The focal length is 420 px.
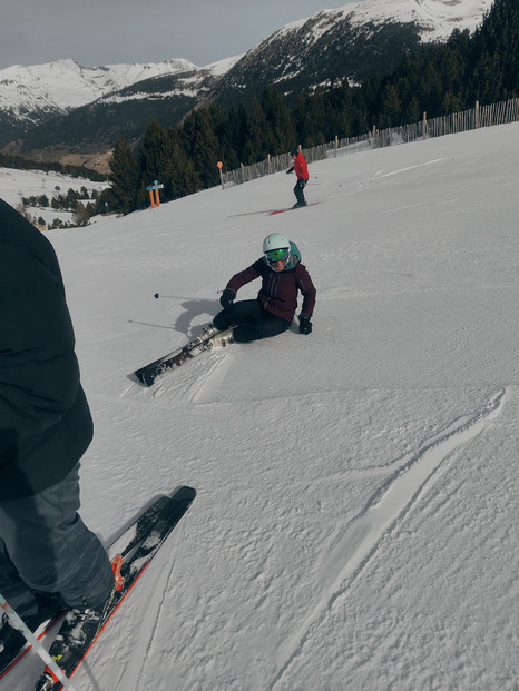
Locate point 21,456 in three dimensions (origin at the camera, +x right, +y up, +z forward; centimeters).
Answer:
(-78, -36, 136)

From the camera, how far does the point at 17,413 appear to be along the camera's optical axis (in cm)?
134

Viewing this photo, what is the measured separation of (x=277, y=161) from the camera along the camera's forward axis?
2767cm

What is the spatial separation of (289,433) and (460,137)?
20684 millimetres

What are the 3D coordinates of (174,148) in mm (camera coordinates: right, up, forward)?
(-6745, 15606, 33031)

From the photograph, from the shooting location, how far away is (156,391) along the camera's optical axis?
12.3 feet

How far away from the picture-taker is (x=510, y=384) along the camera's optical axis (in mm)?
2725

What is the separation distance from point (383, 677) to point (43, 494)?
1310 mm

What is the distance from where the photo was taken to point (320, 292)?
5.45m

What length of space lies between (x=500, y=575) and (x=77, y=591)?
1.66 meters

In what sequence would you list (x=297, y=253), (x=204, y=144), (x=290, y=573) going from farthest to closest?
(x=204, y=144) > (x=297, y=253) > (x=290, y=573)

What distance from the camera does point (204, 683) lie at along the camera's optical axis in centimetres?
150

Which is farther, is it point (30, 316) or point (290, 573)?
point (290, 573)

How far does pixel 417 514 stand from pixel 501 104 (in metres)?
28.2

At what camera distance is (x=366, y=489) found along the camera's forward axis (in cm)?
216

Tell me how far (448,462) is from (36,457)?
76.4 inches

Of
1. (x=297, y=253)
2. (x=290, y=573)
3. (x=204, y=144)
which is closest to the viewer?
(x=290, y=573)

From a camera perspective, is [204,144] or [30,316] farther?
[204,144]

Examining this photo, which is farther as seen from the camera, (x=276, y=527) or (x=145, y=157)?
(x=145, y=157)

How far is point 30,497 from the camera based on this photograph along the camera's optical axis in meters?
1.41

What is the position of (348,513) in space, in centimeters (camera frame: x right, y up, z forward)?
(43, -82, 204)

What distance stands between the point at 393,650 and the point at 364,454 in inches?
41.2

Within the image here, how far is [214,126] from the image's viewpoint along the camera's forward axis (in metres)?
37.0
